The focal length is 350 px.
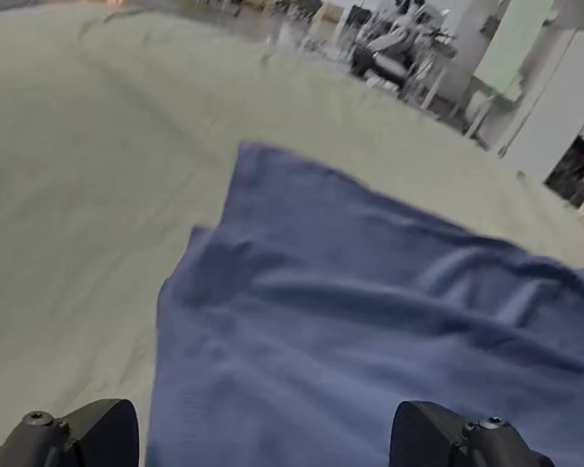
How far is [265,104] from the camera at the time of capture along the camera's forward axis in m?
0.458

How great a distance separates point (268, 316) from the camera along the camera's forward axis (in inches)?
7.42

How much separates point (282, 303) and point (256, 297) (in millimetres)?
16

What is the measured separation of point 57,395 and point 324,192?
248mm

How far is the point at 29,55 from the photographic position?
0.354 metres

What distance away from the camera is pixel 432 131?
78.2 centimetres

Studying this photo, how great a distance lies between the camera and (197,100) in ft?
1.272

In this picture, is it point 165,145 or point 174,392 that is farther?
point 165,145

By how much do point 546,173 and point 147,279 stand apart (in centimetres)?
321.9

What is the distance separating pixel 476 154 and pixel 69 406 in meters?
0.961

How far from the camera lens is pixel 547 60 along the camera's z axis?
278.1 cm

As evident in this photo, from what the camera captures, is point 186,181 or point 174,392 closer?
point 174,392

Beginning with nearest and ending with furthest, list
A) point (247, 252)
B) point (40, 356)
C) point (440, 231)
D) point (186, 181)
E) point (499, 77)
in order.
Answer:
point (40, 356), point (247, 252), point (186, 181), point (440, 231), point (499, 77)

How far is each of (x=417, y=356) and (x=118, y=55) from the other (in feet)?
1.771

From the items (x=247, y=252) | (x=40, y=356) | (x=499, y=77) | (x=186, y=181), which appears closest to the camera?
(x=40, y=356)

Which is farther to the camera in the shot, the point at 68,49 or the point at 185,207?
the point at 68,49

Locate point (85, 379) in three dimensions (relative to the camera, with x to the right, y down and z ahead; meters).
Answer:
(-0.089, 0.063, 0.125)

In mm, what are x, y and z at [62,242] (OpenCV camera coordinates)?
(-131, 4, 172)

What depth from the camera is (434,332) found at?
0.729 feet

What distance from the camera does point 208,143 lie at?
0.317 m

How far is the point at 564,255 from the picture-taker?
0.556 metres

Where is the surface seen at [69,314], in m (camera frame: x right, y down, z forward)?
(-0.108, 0.039, 0.144)

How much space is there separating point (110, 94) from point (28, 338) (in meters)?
0.299
